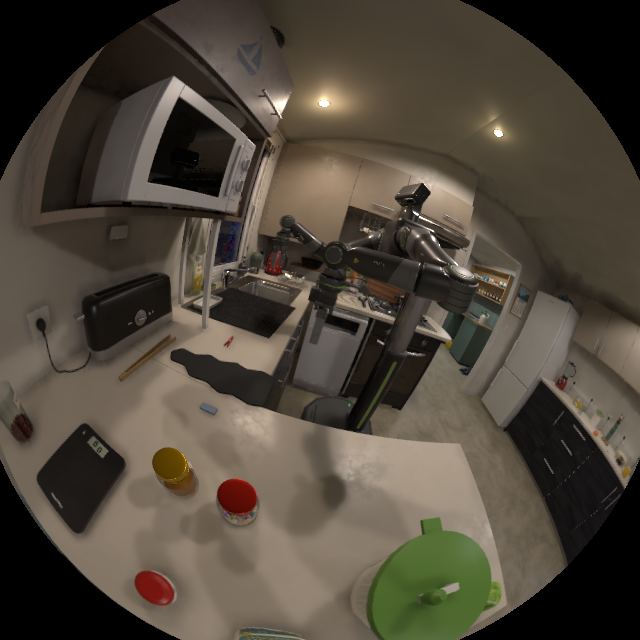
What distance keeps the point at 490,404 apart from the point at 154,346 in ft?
11.697

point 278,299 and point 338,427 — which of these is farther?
point 278,299

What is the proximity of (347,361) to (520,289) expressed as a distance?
254.4 cm

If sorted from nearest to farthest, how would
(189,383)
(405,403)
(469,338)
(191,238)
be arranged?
1. (189,383)
2. (191,238)
3. (405,403)
4. (469,338)

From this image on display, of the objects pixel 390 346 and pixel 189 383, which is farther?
pixel 390 346

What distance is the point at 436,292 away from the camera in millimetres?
391

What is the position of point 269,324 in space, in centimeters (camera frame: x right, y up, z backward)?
(-23.3, -2.1, -95.2)

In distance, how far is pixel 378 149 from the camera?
4.472ft

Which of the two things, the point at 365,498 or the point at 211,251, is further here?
the point at 211,251

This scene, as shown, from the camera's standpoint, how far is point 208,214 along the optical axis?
1.746ft

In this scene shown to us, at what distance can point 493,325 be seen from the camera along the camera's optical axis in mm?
3209

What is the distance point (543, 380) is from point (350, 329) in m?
2.552

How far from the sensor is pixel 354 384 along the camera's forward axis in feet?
6.117

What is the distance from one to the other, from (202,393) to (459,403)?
2992mm

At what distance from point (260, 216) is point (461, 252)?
2.096 meters

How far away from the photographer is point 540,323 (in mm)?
1606

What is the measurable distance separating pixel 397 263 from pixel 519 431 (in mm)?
3015

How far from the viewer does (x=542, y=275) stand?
1738 millimetres

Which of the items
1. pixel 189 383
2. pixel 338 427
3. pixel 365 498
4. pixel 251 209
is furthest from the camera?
pixel 251 209

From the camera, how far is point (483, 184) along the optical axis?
139.5 centimetres

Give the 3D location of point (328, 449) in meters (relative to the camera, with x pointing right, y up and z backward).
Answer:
(0.021, -0.318, -0.449)

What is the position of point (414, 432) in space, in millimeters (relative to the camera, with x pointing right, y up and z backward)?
(909, -1082, -1682)

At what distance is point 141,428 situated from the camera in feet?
1.017
